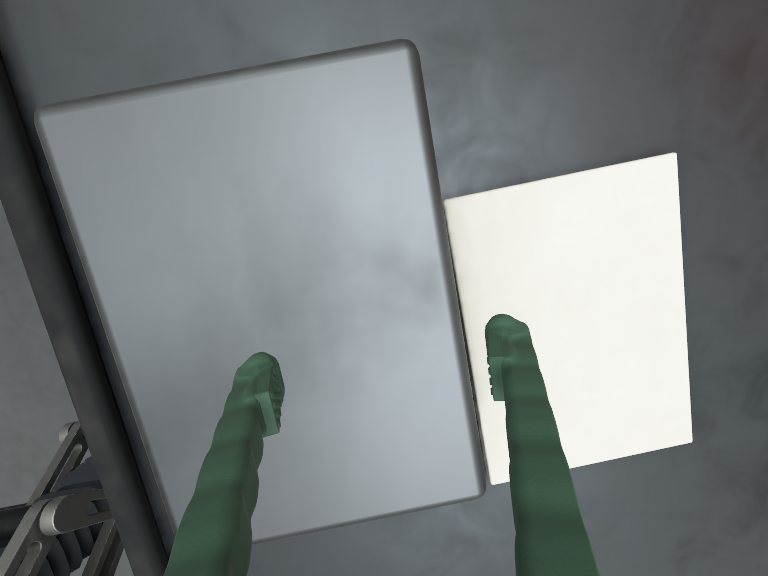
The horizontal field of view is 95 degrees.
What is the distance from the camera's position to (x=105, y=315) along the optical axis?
8.31 inches

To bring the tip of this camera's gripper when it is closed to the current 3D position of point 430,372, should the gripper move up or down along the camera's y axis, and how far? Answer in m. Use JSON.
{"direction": "down", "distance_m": 0.021}

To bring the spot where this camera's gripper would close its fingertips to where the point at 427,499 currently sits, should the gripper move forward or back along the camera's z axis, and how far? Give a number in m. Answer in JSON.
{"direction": "forward", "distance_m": 0.071}

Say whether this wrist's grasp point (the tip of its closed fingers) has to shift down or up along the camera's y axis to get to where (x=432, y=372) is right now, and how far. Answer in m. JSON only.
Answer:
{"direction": "down", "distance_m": 0.021}

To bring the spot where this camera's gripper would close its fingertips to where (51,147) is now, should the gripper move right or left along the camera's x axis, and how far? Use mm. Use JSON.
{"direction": "left", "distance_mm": 182}

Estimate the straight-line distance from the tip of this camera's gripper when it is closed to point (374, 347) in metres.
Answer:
0.05

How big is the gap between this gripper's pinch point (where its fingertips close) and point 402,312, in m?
0.05

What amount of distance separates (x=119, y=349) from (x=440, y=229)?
0.21m

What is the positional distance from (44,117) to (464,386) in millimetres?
285

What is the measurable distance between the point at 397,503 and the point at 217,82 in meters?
0.28

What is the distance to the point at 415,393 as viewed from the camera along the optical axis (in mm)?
228

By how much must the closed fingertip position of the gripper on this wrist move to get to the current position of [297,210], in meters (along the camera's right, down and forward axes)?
(-0.050, -0.078, 0.035)

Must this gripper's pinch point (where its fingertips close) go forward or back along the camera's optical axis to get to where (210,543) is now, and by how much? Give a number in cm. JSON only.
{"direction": "back", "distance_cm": 9.9}

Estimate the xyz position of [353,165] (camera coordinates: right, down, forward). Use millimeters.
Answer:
(-17, -70, 203)

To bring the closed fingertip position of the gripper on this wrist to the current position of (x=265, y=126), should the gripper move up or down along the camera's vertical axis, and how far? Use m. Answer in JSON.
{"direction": "up", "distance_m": 0.123}

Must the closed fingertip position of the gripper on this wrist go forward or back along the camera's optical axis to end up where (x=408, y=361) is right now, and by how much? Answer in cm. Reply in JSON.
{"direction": "forward", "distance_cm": 5.4}

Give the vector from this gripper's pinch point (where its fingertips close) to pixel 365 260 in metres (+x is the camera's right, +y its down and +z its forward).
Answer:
(-0.010, -0.049, 0.042)

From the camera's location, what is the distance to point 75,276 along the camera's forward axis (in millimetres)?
332

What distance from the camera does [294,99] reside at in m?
0.20

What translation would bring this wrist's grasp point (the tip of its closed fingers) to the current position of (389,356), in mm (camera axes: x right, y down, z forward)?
(4, 10, 52)
